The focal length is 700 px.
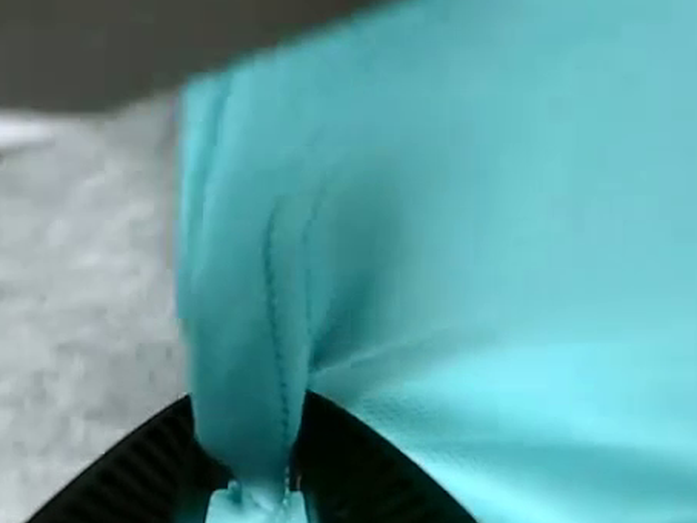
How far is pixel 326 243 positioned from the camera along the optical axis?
4.32 inches

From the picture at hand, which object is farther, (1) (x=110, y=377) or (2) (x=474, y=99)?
(1) (x=110, y=377)

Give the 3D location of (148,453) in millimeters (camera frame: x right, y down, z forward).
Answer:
(-30, 29, 102)

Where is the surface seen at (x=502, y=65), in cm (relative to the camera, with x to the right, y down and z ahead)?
(2.0, -2.5, 9.4)

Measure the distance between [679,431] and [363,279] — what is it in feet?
0.272

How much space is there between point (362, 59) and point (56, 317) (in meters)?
0.067

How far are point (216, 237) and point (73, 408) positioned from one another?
2.21 inches

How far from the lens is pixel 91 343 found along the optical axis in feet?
0.400

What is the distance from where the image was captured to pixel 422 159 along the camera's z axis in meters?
0.102

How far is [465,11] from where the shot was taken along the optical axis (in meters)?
0.088

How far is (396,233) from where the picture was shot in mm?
111

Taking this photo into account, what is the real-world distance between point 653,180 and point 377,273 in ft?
0.142

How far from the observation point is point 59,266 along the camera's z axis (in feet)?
0.353

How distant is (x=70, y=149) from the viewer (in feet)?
0.306

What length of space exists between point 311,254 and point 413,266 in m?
0.017

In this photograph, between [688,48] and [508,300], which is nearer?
[688,48]

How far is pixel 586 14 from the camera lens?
0.297ft

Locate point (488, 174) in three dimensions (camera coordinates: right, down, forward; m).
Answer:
(0.020, -0.013, 0.106)

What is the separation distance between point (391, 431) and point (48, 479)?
78 millimetres

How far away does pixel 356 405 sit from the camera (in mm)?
137

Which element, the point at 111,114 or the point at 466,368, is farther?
the point at 466,368
